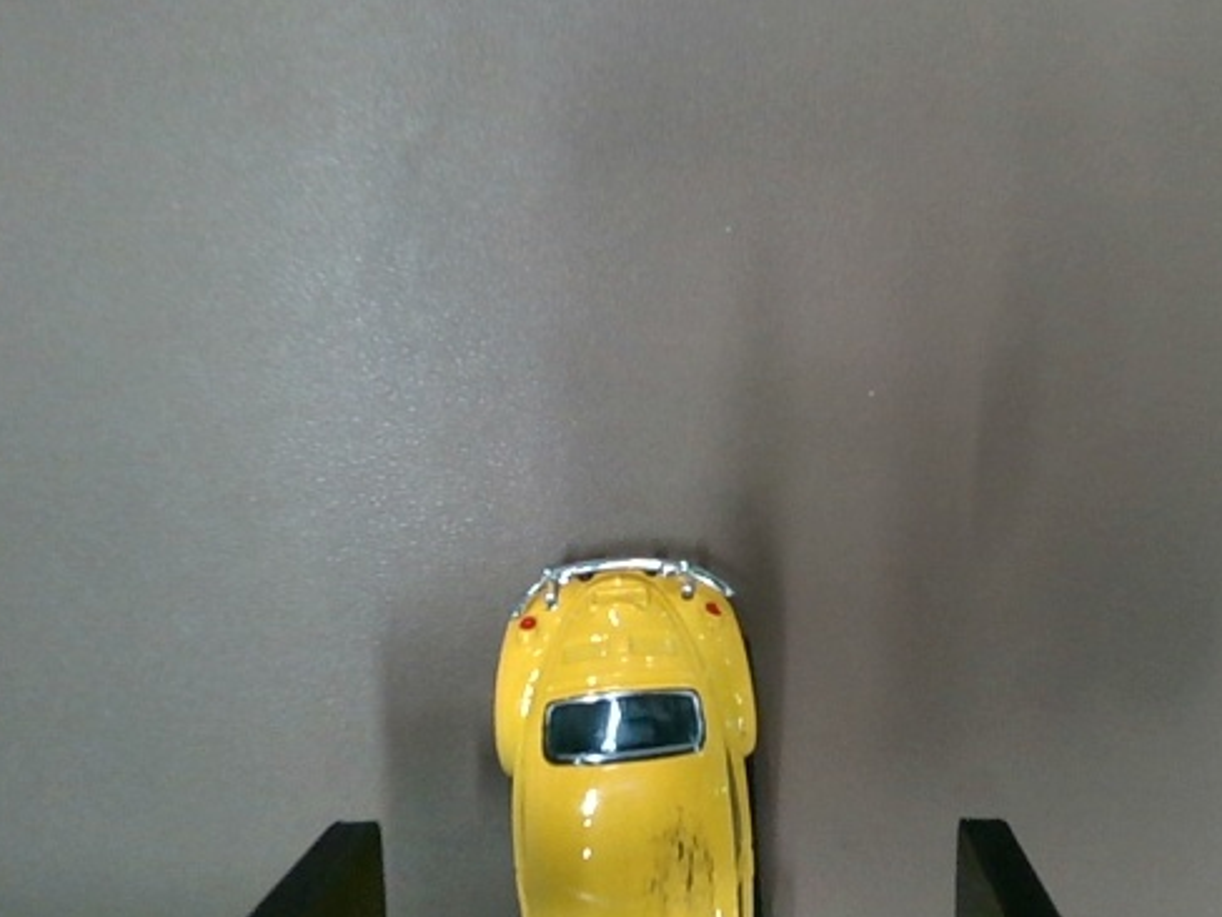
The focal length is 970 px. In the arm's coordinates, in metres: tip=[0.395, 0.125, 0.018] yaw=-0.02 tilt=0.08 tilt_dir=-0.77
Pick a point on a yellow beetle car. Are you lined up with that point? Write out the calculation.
Yellow beetle car: at (622, 700)
Going straight down, the gripper lands at: (673, 839)
Gap right in the picture ≈ -0.008 m
Gap up in the picture ≈ 0.027 m
Picture right, in the arm's axes = (cos(yaw), sin(yaw)) = (cos(-0.02), sin(-0.02)) = (1.000, -0.020)
Picture up, in the arm's axes = (-sin(yaw), cos(yaw)) = (0.020, 1.000)
Move = gap right * picture right + gap up * picture up = -0.008 * (1.000, -0.020) + 0.027 * (0.020, 1.000) = (-0.007, 0.027) m
Goal = tip + move = (0.395, 0.125) + (-0.007, 0.027) = (0.388, 0.152) m
Length of the move = sqrt((-0.007)^2 + 0.027^2) = 0.028 m
Lined up (within 0.02 m)? 0.028 >= 0.02, so no
